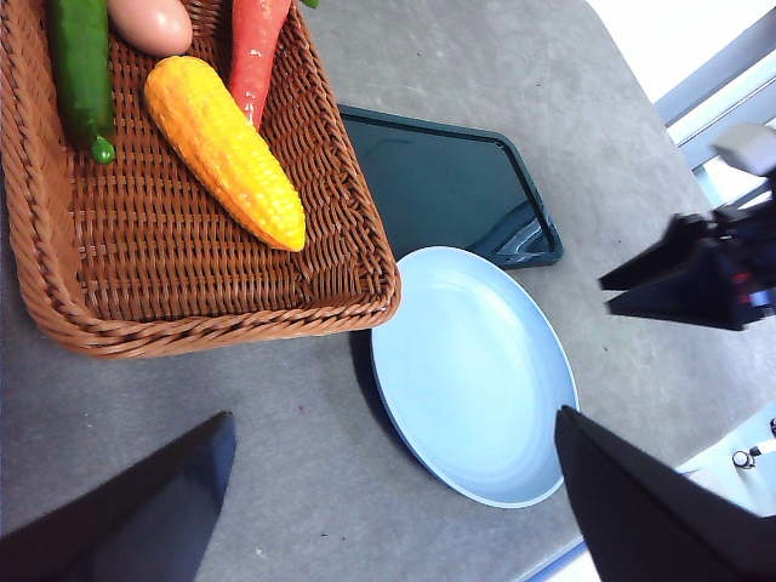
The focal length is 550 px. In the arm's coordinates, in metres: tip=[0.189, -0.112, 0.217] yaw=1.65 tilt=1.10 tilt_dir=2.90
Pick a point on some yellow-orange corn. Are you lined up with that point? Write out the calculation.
Yellow-orange corn: pixel (192, 108)
Spot straight below the gripper: (174, 577)
Gap right in the image ≈ -0.062 m (measured in the arm's xy plane; from this camera angle, the point appears right of the landing spot)
Gap up in the image ≈ 0.233 m
Image right, in the arm's axes = (cos(yaw), sin(yaw)) = (cos(1.65), sin(1.65)) = (-0.079, 0.997)
Image up, in the arm's axes = (-sin(yaw), cos(yaw)) = (-0.997, -0.079)
Move = gap right * image right + gap up * image up = -0.062 * (-0.079, 0.997) + 0.233 * (-0.997, -0.079) = (-0.227, -0.080) m
New position = tip + move = (0.189, -0.112) + (-0.227, -0.080) = (-0.038, -0.192) m
Distance to move = sqrt((-0.227)^2 + (-0.080)^2) = 0.241 m
Lined up (within 0.02 m)? 0.241 >= 0.02, so no
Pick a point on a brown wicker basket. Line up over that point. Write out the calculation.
Brown wicker basket: pixel (136, 266)
Spot straight below the gripper: (174, 577)
Gap right in the image ≈ -0.062 m
Gap up in the image ≈ 0.146 m
Image right, in the arm's axes = (cos(yaw), sin(yaw)) = (cos(1.65), sin(1.65)) = (-0.079, 0.997)
Image up, in the arm's axes = (-sin(yaw), cos(yaw)) = (-0.997, -0.079)
Move = gap right * image right + gap up * image up = -0.062 * (-0.079, 0.997) + 0.146 * (-0.997, -0.079) = (-0.141, -0.073) m
New position = tip + move = (0.189, -0.112) + (-0.141, -0.073) = (0.048, -0.185) m
Distance to move = sqrt((-0.141)^2 + (-0.073)^2) = 0.159 m
Lined up to begin with (within 0.02 m)? 0.159 >= 0.02, so no
